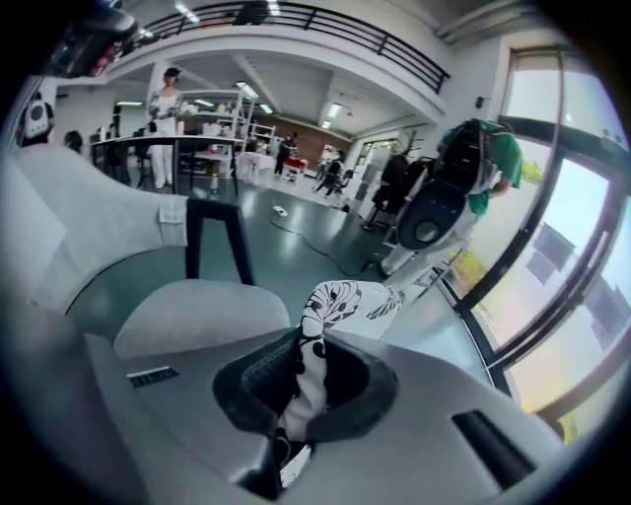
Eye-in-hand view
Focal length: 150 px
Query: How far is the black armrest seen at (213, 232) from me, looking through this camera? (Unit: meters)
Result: 1.186 m
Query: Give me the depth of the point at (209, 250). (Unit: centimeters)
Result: 102.1 cm
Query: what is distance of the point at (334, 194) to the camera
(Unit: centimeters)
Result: 541.8 cm
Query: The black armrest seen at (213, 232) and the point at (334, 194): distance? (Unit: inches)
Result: 198.5 in
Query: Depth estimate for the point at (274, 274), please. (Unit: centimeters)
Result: 102.3 cm
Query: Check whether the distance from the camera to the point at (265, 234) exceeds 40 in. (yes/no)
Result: yes
